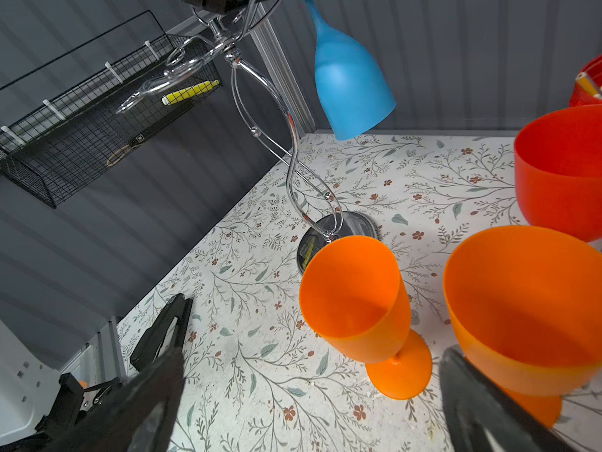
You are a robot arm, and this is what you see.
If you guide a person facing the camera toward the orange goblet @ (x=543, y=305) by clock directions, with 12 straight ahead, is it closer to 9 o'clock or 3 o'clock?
9 o'clock
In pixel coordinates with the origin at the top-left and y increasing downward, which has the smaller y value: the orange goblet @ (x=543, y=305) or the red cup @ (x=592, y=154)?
the red cup
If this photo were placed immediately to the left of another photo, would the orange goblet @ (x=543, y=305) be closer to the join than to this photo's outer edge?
yes
